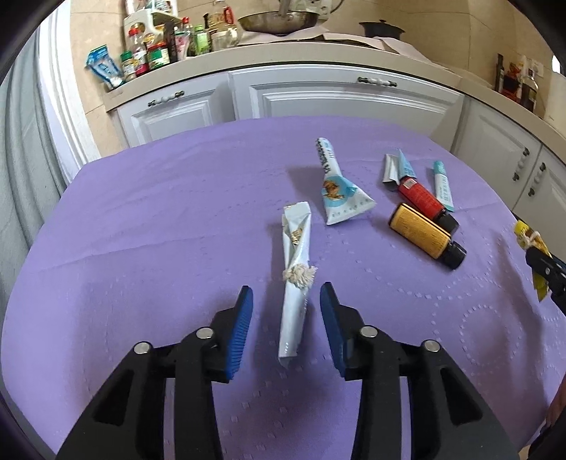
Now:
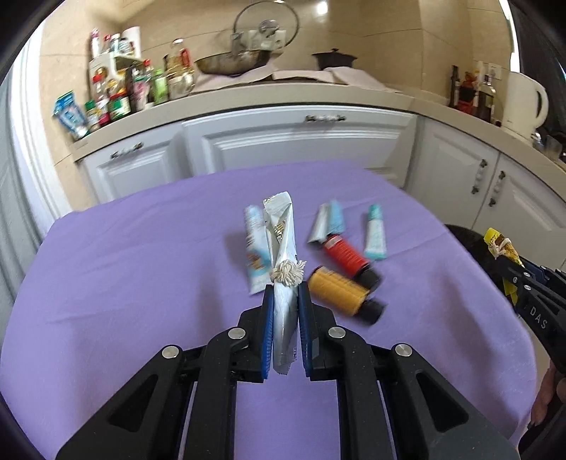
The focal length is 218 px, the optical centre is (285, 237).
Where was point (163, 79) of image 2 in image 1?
[205, 34]
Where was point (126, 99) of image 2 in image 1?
[165, 50]
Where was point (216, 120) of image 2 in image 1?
[266, 71]
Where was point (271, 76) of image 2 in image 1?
[320, 36]
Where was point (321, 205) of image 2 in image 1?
[386, 154]
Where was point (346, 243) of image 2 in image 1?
[422, 187]
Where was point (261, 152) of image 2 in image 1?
[310, 107]
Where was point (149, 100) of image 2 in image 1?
[189, 54]
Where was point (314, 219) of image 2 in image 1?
[383, 164]
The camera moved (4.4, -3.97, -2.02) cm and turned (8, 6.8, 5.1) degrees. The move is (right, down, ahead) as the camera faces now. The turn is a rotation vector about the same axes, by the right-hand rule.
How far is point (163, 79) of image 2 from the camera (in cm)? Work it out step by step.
In image 1: (205, 34)
Lens distortion: too large to triangulate
Depth ~ 55.2 cm
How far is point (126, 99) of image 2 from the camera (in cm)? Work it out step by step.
In image 1: (165, 50)
Lens distortion: too large to triangulate
Depth ~ 43.5 cm
